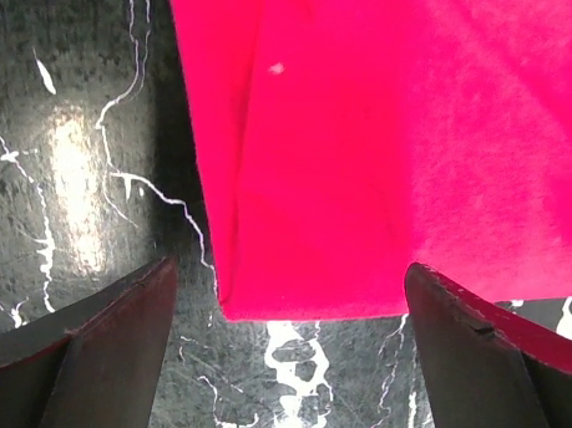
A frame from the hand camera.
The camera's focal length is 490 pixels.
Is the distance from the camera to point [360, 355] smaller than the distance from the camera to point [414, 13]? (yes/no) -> No.
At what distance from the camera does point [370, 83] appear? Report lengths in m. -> From the lens, point [370, 83] is about 0.157 meters away.
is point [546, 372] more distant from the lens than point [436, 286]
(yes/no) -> No.
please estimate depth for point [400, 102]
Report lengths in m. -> The picture puts point [400, 102] at a depth of 0.159 meters.
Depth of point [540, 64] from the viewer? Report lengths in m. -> The estimated depth of point [540, 64] from the camera is 0.166 meters.
